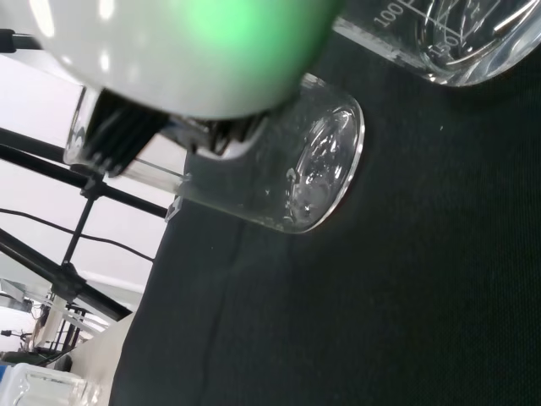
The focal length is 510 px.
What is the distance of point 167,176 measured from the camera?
0.187 metres

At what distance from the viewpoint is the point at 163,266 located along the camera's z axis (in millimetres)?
448

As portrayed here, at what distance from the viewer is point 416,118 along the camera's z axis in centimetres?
16.5

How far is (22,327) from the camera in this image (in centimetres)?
417.0

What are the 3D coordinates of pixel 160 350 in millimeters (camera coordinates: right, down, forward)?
(-77, 101, 357)

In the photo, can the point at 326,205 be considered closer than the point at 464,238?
No

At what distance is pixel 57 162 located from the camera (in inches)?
31.60

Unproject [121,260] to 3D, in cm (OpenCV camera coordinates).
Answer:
(-63.7, 23.9, 218.5)

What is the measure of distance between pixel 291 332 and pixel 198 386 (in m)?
0.096

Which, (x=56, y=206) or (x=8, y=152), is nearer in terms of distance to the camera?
(x=8, y=152)

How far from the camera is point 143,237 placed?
202.4cm

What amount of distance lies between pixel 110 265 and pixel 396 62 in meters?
2.181

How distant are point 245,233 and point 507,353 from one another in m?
0.187

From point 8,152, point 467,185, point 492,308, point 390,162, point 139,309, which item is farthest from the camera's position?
point 8,152

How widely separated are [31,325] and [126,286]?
2383mm

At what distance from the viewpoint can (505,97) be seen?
0.132 metres

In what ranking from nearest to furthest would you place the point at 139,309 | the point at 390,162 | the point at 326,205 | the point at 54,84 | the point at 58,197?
the point at 390,162 → the point at 326,205 → the point at 139,309 → the point at 58,197 → the point at 54,84

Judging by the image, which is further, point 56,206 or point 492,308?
point 56,206

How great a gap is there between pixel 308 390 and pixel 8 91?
92.88 inches

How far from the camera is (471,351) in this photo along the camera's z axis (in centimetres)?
11.4

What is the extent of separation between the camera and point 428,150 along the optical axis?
0.154 m

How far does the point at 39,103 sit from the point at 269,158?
2317 millimetres

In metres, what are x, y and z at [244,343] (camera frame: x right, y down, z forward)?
(-0.012, 0.062, 0.229)
